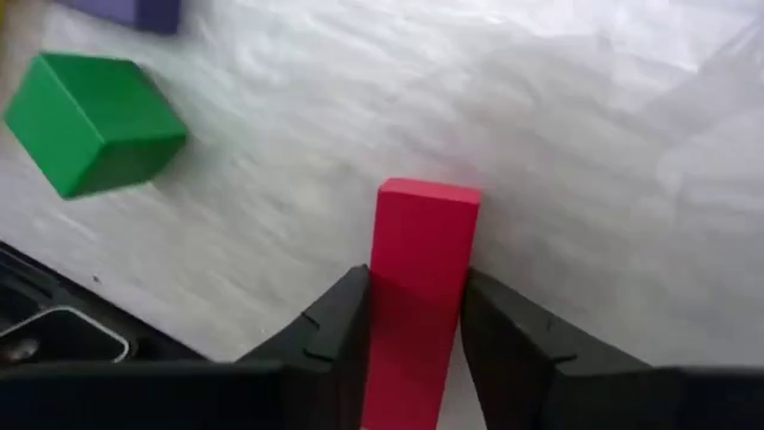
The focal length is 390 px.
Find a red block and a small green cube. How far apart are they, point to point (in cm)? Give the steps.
Red block: at (425, 209), depth ≈ 8.9 cm
Small green cube: at (93, 123), depth ≈ 9.7 cm
Gap in the image plane ≈ 8.5 cm
Depth gap = 9.7 − 8.9 = 0.8 cm
Total distance = √(gap in the image plane² + depth gap²) = √(8.5² + 0.8²) = 8.5 cm
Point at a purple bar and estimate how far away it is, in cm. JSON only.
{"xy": [149, 19], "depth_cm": 10.5}
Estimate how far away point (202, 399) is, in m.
0.036
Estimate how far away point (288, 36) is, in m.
0.100
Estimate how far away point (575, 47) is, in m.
0.080
